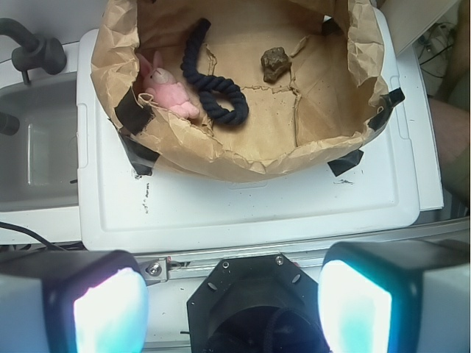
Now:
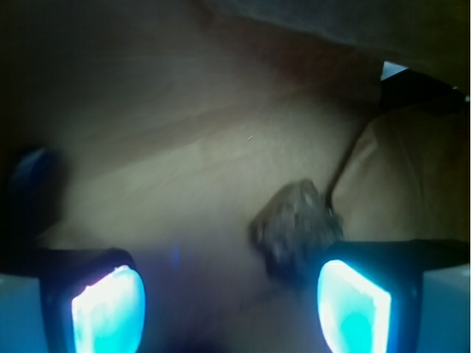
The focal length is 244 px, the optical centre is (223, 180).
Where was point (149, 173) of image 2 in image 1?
[229, 40]
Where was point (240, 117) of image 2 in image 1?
[263, 29]
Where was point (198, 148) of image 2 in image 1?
[246, 36]
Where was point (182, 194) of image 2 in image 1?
[238, 49]
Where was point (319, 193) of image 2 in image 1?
[285, 60]
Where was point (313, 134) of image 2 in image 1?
[289, 41]
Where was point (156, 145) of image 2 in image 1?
[233, 32]
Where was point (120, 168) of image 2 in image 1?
[221, 37]
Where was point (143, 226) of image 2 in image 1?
[224, 55]
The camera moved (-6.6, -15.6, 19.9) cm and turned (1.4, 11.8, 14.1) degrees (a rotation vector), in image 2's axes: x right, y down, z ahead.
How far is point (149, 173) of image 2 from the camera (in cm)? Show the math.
Match in image 1: (229, 40)
Lens distortion: small
Corrected for the turn = (229, 40) rotated by (-1.4, -11.8, -14.1) degrees = (144, 53)
Disparity in y = 53 - 173 = -120 px
Pixels from centre = 53 - 180 = -127 px
Depth = (focal length * move down - pixels from centre * move ahead) / disparity = (244 * (-15.6) - (-127) * 19.9) / (-120) = (-3806.4 - (-2527.3)) / (-120) = -1279.1 / (-120) = 10.7 cm
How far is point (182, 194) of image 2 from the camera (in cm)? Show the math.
Match in image 1: (238, 49)
Lens distortion: small
Corrected for the turn = (238, 49) rotated by (-1.4, -11.8, -14.1) degrees = (156, 60)
Disparity in y = 60 - 194 = -134 px
Pixels from centre = 60 - 180 = -120 px
Depth = (focal length * move down - pixels from centre * move ahead) / disparity = (244 * (-15.6) - (-120) * 19.9) / (-134) = (-3806.4 - (-2388)) / (-134) = -1418.4 / (-134) = 10.6 cm
